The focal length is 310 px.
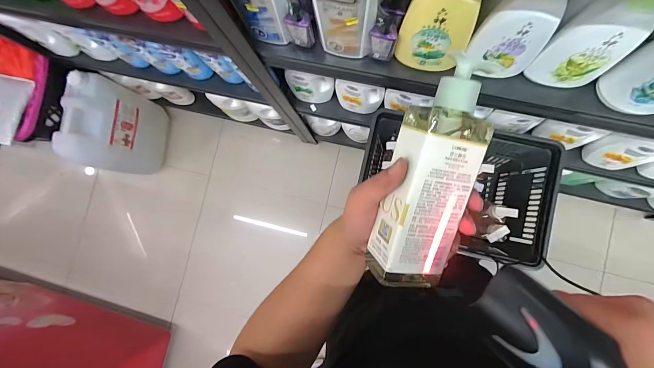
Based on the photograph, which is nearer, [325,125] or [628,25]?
[628,25]

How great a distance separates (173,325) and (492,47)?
5.827 feet

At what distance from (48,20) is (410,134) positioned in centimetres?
109.0

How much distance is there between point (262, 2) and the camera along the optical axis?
50.2 centimetres

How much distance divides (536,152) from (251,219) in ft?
4.657

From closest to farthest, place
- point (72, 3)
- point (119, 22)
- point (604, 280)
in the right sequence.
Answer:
point (72, 3), point (119, 22), point (604, 280)

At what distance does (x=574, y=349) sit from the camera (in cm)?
20.4

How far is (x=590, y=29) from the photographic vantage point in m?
0.426

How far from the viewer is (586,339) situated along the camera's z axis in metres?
0.205

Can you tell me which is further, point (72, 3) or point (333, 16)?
point (72, 3)

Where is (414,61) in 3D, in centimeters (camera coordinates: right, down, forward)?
(15.9, -22.1, 55.7)

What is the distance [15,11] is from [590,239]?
7.344ft

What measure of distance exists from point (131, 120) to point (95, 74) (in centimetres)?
20.5

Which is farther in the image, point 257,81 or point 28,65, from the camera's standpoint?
point 28,65

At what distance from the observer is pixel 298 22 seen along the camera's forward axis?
0.540m

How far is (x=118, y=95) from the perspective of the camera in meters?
1.246

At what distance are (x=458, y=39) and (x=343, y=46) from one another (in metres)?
0.197

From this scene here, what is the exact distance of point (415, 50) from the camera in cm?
53.3

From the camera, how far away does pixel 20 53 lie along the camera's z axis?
112.6cm

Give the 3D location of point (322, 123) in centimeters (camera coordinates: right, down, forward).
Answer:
(-1.8, -23.2, 117.4)

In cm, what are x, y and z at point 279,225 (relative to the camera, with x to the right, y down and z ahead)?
(-28.9, 25.6, 188.1)

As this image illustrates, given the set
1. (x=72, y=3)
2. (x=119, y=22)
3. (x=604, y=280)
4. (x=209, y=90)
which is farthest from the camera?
(x=604, y=280)

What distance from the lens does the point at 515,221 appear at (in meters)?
0.820
